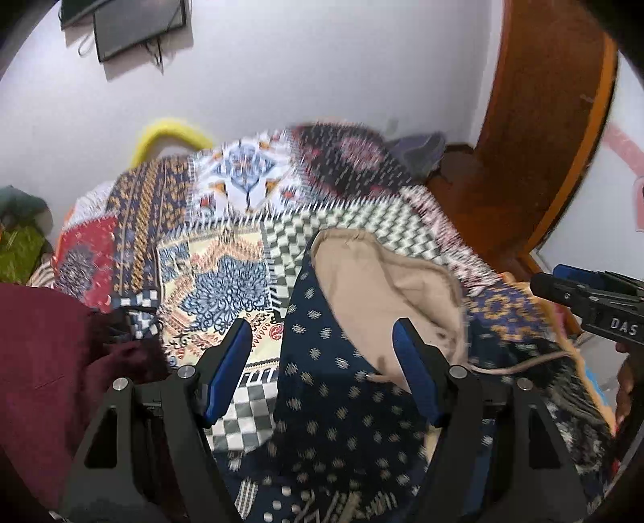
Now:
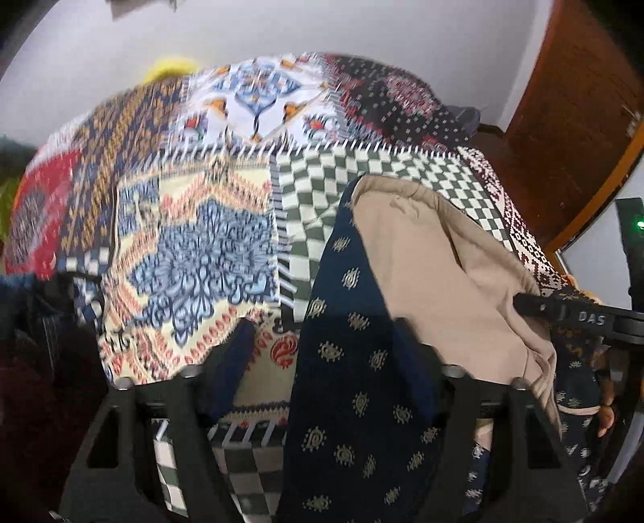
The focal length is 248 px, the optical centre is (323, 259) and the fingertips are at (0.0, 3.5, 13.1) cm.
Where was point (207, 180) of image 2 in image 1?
[221, 242]
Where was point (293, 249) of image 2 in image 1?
[278, 282]
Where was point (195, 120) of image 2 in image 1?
[207, 200]
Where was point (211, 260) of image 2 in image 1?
[233, 291]
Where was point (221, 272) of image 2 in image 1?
[239, 298]
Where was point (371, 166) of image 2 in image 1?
[328, 221]
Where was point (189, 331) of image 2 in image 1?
[225, 329]
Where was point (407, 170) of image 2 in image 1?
[354, 219]
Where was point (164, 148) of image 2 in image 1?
[188, 221]
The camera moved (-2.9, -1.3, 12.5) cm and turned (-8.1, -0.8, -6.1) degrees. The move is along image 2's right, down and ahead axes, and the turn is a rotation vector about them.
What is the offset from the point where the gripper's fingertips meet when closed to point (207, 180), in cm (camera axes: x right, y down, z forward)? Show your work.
Same point in image 1: (221, 242)
Lens distortion: too large to triangulate
Estimated depth ~ 20.2 cm
Right of the camera ~ -10.6 cm
Down from the camera ~ -7.2 cm
From the fingertips = (right, down, depth) - fingertips = (-10.6, -7.2, 20.2) - (0.0, 3.5, 13.1) = (-10.6, -10.7, 7.1) cm
Between the fingers? no
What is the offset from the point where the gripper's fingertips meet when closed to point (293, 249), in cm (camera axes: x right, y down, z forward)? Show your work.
Same point in image 1: (278, 282)
Lens distortion: small
Corrected for the turn = (278, 282) rotated by (8.1, 0.8, 6.1) degrees = (281, 242)
Shift in x = 281 - 293 = -12 px
Pixels from centre = 281 - 323 = -42 px
Depth = (focal length * move right - pixels from centre * move ahead) / shift = (248 * (-2.9) - (-42) * 12.5) / (-12) = (-719.2 - (-525)) / (-12) = -194.2 / (-12) = 16.2 cm
Right of the camera = (x - centre x) * depth / focal length = (293 - 323) * 16.2 / 248 = -2.0 cm
Down from the camera = (y - centre y) * depth / focal length = (249 - 259) * 16.2 / 248 = -0.7 cm
From the fingertips = (right, down, depth) - fingertips = (-2.0, -0.7, 16.2) - (0.0, 3.5, 13.1) = (-2.0, -4.2, 3.1) cm
Between the fingers? no
